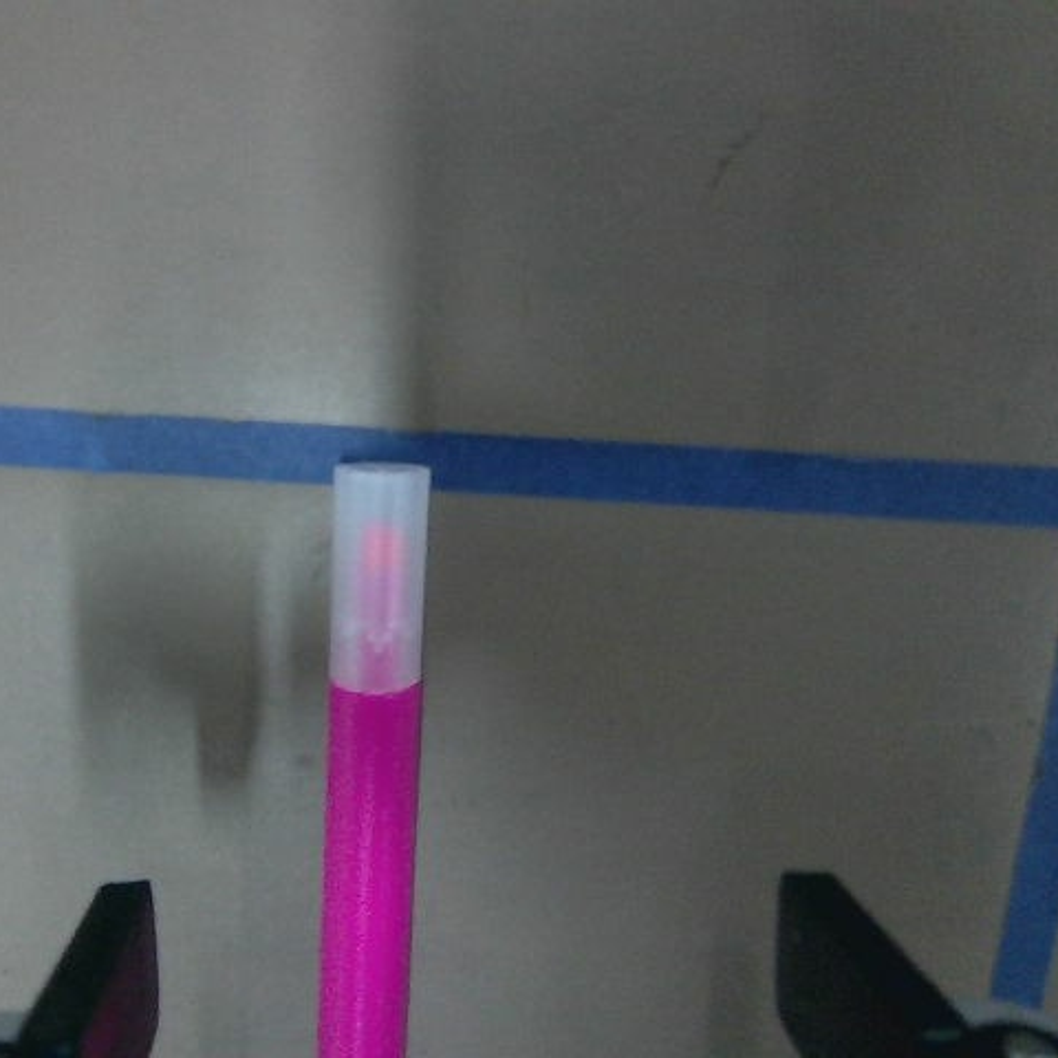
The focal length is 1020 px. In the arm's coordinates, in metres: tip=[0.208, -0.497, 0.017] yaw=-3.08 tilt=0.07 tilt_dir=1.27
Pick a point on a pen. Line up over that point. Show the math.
Pen: pixel (375, 882)
Going straight down, the gripper lands at: (452, 822)
Offset right in the picture: about -0.013 m
Offset up in the picture: about 0.000 m
Picture right, in the arm's axes = (cos(yaw), sin(yaw)) = (cos(-3.08), sin(-3.08)) = (-0.998, -0.062)
Picture up, in the arm's axes = (-sin(yaw), cos(yaw)) = (0.062, -0.998)
Move = offset right * picture right + offset up * picture up = -0.013 * (-0.998, -0.062) + 0.000 * (0.062, -0.998) = (0.013, 0.001) m
New position = tip + move = (0.208, -0.497) + (0.013, 0.001) = (0.221, -0.496) m
Distance to move = sqrt(0.013^2 + 0.001^2) = 0.013 m
Already lined up (within 0.02 m)? 0.013 < 0.02, so yes
